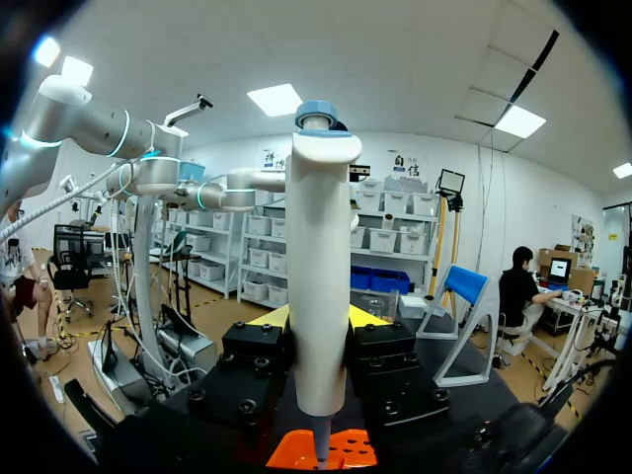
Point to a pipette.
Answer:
(321, 286)

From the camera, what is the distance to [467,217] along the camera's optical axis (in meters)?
2.291

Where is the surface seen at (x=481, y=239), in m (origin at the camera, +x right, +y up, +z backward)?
(2.164, -0.118, -2.181)

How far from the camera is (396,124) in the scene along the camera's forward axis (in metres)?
2.433

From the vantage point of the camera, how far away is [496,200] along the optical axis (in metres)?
2.157

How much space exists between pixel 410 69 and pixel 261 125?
237.9cm

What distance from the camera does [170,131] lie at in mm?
410

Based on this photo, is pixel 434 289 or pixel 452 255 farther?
pixel 434 289

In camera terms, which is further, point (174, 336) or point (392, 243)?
point (392, 243)

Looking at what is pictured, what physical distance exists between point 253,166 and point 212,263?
5.803ft

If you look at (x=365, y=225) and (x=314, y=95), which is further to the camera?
(x=365, y=225)

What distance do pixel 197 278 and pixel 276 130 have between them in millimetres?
2728

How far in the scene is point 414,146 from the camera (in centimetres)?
255.8

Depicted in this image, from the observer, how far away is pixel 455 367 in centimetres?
38.0

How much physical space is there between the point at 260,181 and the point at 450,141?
9.476 ft

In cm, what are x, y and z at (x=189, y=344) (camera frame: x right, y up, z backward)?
(-77.6, -67.2, -91.8)

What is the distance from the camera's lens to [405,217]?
206.5cm

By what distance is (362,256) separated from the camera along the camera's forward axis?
2.719m
